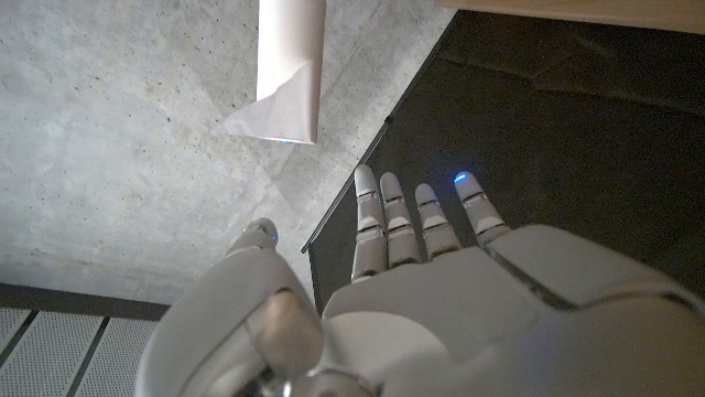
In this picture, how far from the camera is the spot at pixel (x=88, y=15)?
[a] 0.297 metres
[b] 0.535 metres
[b] 0.535 metres
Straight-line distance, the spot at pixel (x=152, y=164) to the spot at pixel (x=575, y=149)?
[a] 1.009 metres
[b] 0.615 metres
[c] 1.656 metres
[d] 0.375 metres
[a] 1.009 metres
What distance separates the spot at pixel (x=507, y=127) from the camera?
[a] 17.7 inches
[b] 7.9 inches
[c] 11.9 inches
[a] 17.7 inches
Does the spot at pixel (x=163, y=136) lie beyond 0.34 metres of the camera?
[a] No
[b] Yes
[b] Yes
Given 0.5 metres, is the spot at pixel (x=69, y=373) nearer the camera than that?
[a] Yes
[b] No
[b] No
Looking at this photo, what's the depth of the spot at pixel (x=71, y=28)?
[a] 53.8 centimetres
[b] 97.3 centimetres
[a] 53.8 centimetres
